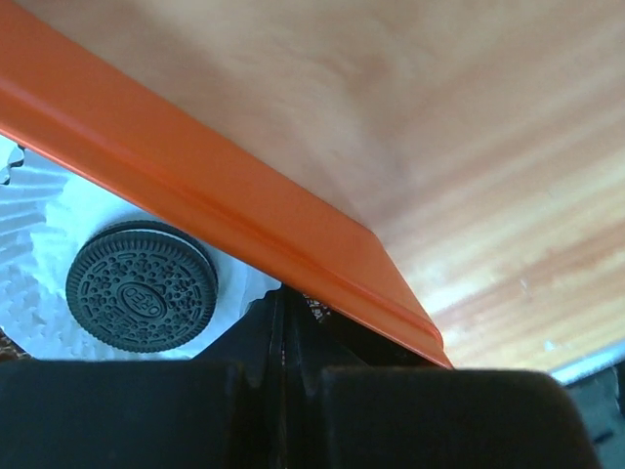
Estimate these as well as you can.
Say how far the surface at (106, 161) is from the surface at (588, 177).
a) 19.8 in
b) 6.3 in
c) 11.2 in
b) 6.3 in
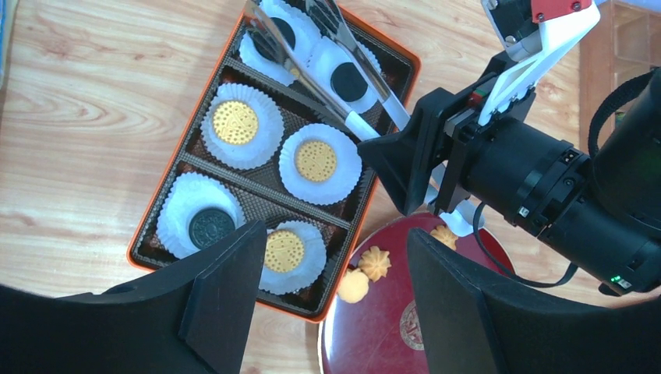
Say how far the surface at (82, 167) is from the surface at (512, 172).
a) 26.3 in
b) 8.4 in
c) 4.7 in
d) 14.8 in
d) 14.8 in
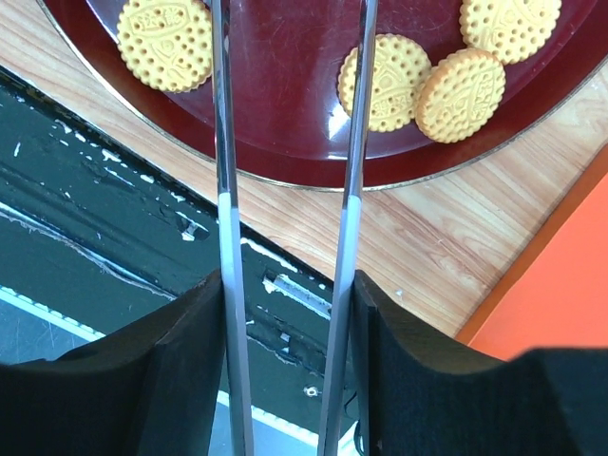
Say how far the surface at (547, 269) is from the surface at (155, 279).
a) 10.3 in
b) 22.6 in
a) 10.3 in
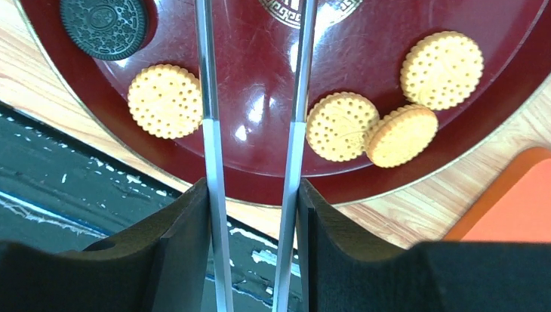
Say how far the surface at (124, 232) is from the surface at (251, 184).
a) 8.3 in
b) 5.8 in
b) 5.8 in
